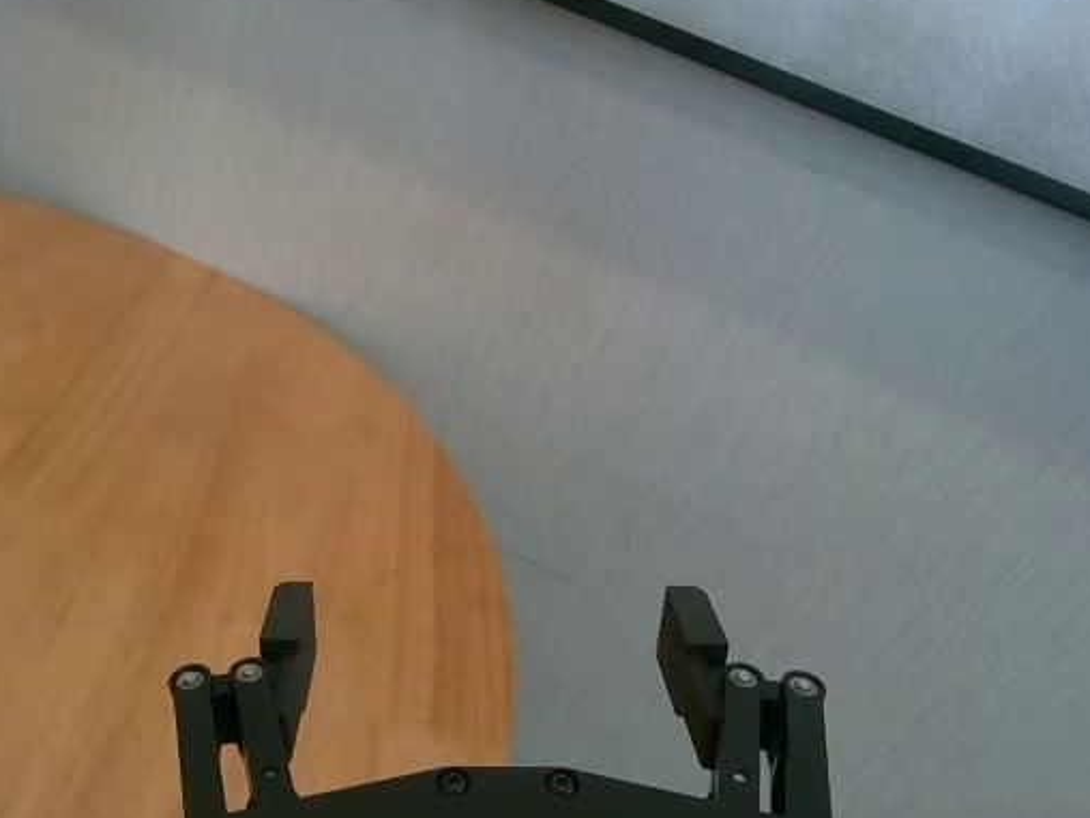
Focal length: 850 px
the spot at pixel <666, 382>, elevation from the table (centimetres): 5.6
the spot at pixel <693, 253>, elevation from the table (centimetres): 13.8
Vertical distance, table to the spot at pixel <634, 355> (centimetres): 6.4
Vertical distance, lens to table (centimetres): 25.3
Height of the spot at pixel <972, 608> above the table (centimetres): 0.0
